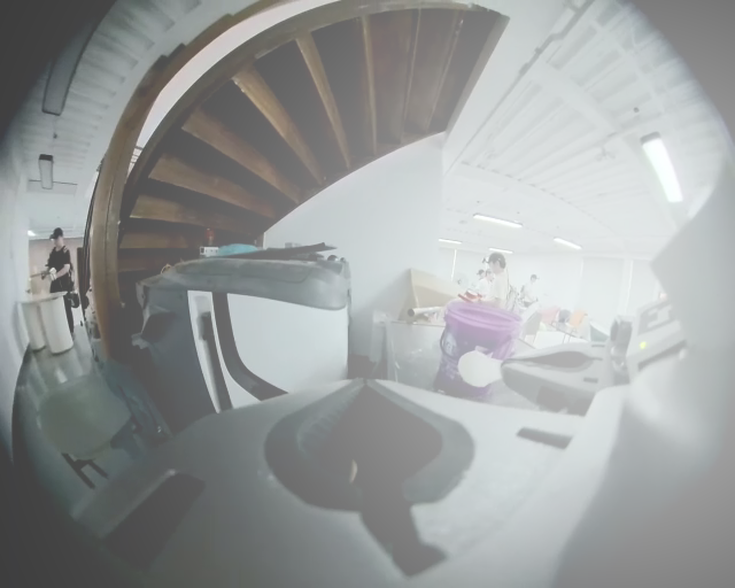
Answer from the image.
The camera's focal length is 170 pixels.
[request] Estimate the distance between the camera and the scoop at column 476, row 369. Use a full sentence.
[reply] The scoop at column 476, row 369 appears at a camera distance of 178 mm.
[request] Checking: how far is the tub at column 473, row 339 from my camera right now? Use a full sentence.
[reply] The tub at column 473, row 339 sits 278 mm from the camera.
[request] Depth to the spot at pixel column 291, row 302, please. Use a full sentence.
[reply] Along the camera's viewing axis, the spot at pixel column 291, row 302 is 350 mm out.
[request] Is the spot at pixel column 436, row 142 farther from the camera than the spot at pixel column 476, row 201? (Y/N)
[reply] N
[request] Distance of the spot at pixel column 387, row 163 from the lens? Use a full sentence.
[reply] The camera's distance to the spot at pixel column 387, row 163 comes out to 1363 mm.
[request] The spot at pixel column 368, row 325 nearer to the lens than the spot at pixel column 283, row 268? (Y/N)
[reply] N
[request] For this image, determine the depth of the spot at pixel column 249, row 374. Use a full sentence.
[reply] The camera sees the spot at pixel column 249, row 374 at a depth of 341 mm.
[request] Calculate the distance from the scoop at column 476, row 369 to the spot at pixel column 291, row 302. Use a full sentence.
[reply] The 3D distance between the scoop at column 476, row 369 and the spot at pixel column 291, row 302 comes to 344 mm.
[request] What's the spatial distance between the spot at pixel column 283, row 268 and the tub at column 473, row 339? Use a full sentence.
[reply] The estimated distance from the tub at column 473, row 339 to the spot at pixel column 283, row 268 is 428 mm.
